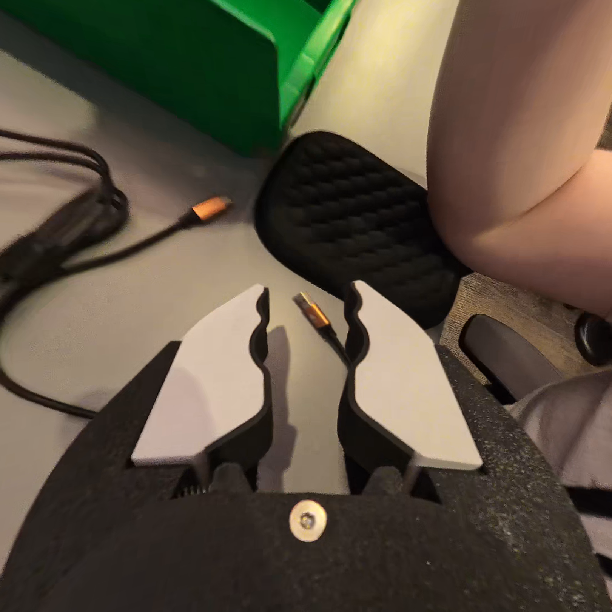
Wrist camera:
> please estimate depth for the point at (136,324)
Round it.
19 cm
> From where this photo was taken, how far away is the point at (379,147)? Round it.
29 cm
> Can you tell how far the point at (127,53) is from the camera? Round it.
19 cm
> Report the depth value at the point at (333,480). Round it.
21 cm
> Depth reading at the point at (245,592)? Round it.
4 cm
